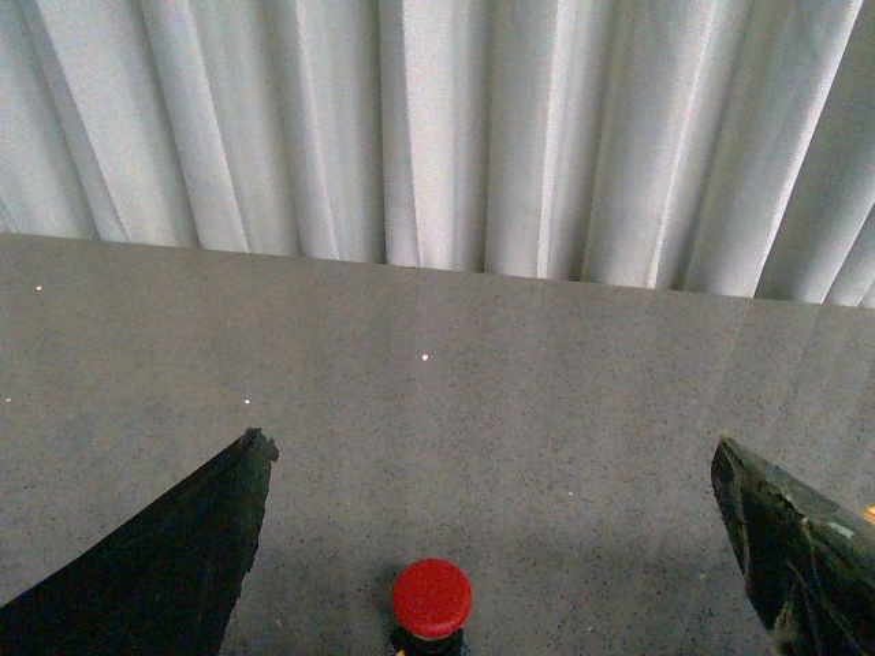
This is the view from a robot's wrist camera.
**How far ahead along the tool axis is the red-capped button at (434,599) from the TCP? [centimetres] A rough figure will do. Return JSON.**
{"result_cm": 8}

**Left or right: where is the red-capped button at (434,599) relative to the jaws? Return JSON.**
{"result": "left"}

